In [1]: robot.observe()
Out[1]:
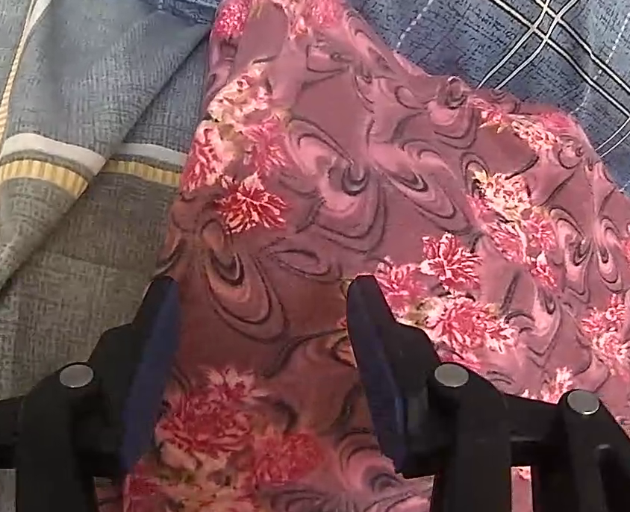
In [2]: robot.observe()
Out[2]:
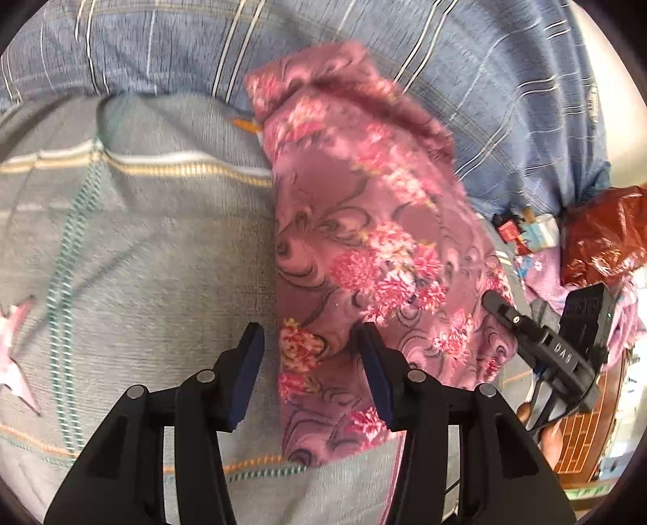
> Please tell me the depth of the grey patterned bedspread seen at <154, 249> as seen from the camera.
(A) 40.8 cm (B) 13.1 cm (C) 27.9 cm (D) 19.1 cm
B
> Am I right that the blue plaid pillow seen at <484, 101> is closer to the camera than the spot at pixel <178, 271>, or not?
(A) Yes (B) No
B
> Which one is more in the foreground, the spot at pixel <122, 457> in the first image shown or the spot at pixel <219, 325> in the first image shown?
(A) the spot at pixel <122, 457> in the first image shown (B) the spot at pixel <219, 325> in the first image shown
A
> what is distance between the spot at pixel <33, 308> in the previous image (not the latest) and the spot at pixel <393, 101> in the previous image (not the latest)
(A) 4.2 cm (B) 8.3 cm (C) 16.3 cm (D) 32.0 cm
C
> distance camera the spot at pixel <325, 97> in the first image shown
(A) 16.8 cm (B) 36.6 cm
A
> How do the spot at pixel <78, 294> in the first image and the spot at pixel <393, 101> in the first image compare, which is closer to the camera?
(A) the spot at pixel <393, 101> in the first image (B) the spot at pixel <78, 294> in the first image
B
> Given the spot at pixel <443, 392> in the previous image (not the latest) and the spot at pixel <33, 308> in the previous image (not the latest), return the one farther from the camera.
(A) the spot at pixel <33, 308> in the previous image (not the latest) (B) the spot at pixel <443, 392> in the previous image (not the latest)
A
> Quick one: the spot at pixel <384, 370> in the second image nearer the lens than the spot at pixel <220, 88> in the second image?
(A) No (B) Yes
B
